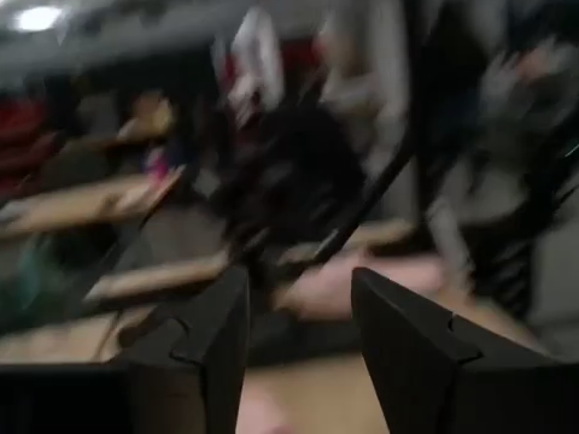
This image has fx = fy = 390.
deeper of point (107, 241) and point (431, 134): point (107, 241)
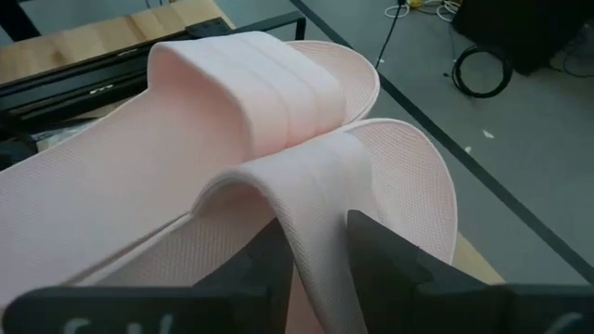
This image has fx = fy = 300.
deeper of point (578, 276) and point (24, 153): point (578, 276)
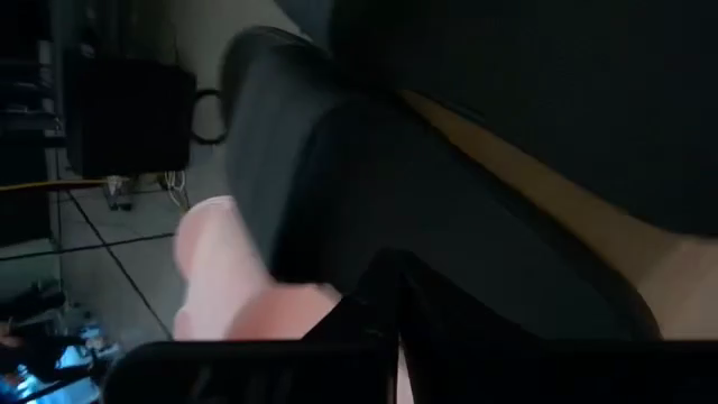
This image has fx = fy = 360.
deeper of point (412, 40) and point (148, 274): point (148, 274)
